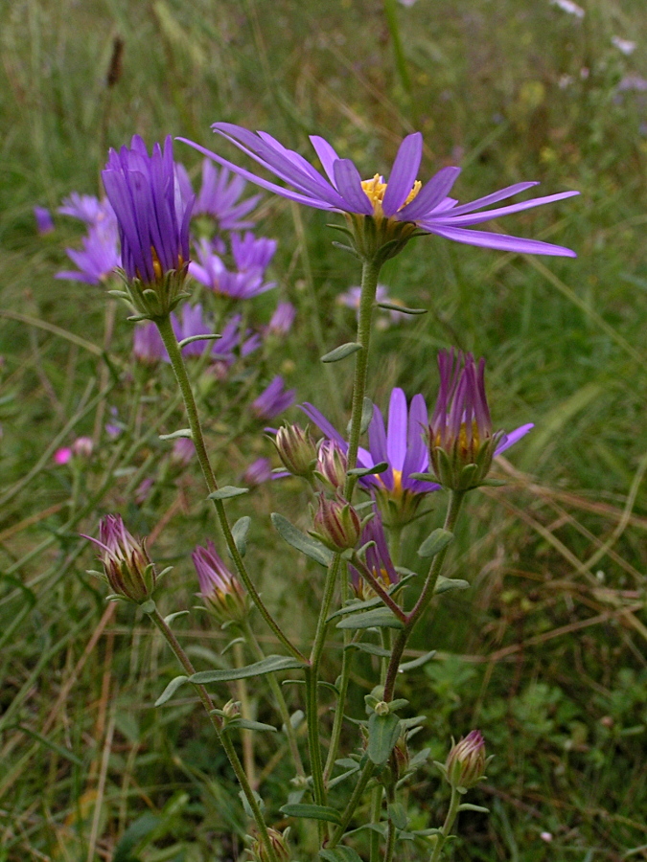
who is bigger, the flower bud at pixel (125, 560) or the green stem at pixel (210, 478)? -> The green stem.
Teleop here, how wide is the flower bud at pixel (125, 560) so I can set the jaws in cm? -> 0.5 centimetres.
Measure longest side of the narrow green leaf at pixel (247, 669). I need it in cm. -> 1.2 centimetres.
